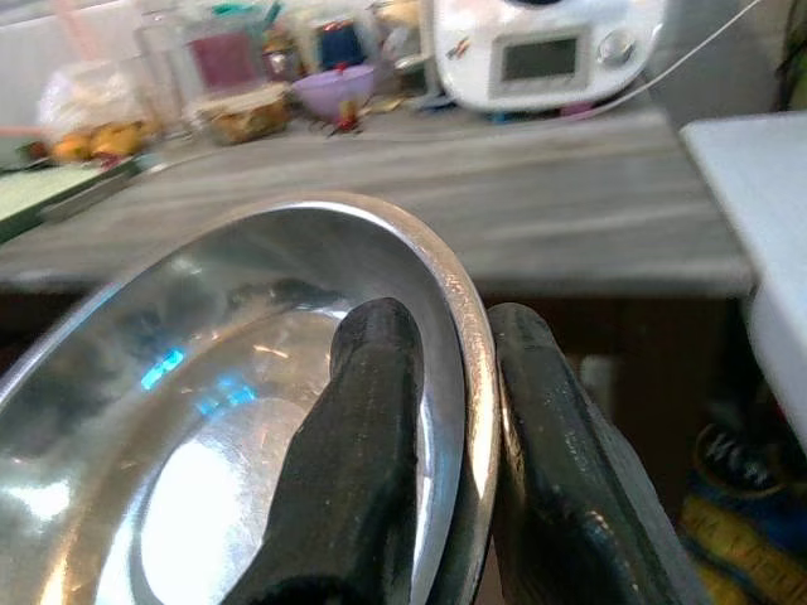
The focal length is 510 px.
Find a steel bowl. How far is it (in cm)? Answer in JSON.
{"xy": [153, 415], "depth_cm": 16.4}
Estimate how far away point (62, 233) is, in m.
0.587
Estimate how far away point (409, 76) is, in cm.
82.8
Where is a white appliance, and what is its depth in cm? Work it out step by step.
Position in the image: (508, 56)
Opposite edges: (435, 55), (650, 55)
Size in the image = 650 - 435 = 215 px
Actual size: about 26.0 cm
Depth = focal length * actual size / size in the image = 510 * 26.0 / 215 = 61.7 cm
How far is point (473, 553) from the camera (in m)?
0.065
